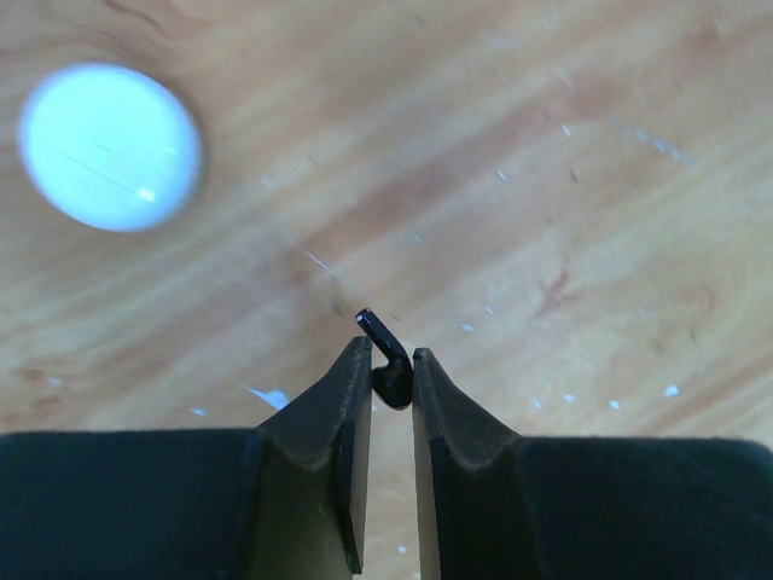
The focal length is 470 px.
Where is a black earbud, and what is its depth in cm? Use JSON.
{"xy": [389, 372], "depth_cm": 13.7}
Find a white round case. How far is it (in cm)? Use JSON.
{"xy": [108, 148], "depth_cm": 13.8}
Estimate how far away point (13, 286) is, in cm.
16.1
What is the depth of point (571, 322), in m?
0.189
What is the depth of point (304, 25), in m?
0.157
